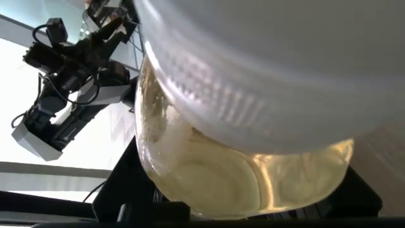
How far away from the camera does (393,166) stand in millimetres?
307

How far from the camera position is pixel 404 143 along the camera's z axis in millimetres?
308

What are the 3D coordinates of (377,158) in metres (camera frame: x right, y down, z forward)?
(0.280, 0.072, 0.328)

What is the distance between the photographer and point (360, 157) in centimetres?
34.8

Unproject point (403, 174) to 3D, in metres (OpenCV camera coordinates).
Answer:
(0.289, 0.088, 0.294)

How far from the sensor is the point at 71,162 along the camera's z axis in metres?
1.79

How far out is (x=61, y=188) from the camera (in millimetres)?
1692

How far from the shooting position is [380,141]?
33.3cm

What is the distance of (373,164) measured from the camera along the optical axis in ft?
1.08

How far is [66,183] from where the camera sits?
170.4cm

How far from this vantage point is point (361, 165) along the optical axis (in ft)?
1.13
